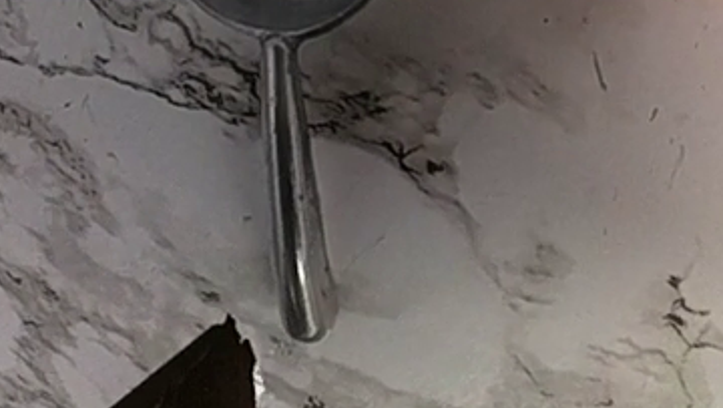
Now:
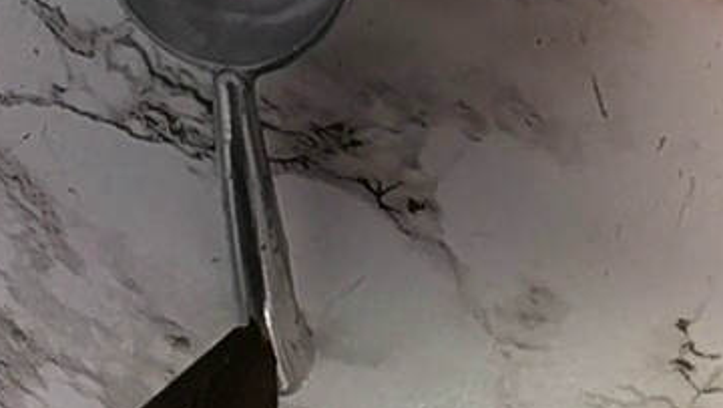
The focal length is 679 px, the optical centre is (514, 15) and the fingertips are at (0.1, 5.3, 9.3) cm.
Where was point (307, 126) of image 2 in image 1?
[336, 94]
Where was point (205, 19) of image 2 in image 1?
out of view
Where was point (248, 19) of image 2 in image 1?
out of view
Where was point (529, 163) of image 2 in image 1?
[536, 130]
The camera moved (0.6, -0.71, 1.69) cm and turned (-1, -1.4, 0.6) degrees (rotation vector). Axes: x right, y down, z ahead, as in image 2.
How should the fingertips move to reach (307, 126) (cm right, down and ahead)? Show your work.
In image 1: (336, 94)
Lens distortion: small
With the camera's turn undone = (336, 94) rotated by (1, 1.4, -0.6) degrees = (355, 83)
Parallax in x = 355 − 307 = 48 px
Pixels from centre = 355 − 514 = -159 px
Depth = (focal length × move right − pixels from centre × move ahead) ÷ parallax = (679 × 0.6 − (-159) × 1.69) ÷ 48 = (407.4 − (-268.71)) ÷ 48 = 676.11 ÷ 48 = 14.1 cm
Right of the camera ≈ -4.5 cm
Down from the camera ≈ 2.4 cm
Offset = (right, down, depth) − fingertips = (-4.5, 2.4, 14.1) − (0.1, 5.3, 9.3) = (-4.6, -2.9, 4.8) cm
Between the fingers? no
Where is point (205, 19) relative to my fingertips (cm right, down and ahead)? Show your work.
In image 1: out of view, so can't triangulate
Depth by eye ≈ 11.0 cm
Right of the camera ≈ -5.4 cm
Down from the camera ≈ 0.1 cm
Offset = (right, down, depth) − fingertips = (-5.4, 0.1, 11.0) − (0.1, 5.3, 9.3) = (-5.5, -5.2, 1.7) cm
Between the fingers? no
